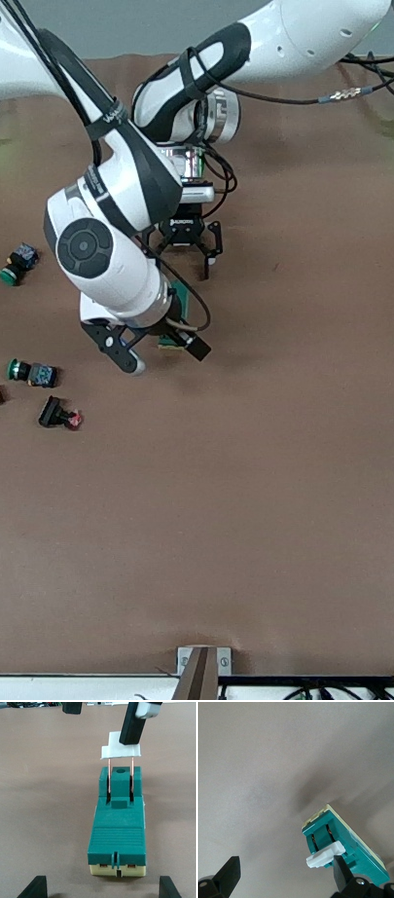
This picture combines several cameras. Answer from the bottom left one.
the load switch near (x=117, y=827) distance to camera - 16.7 centimetres.
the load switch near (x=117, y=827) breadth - 4.4 centimetres.
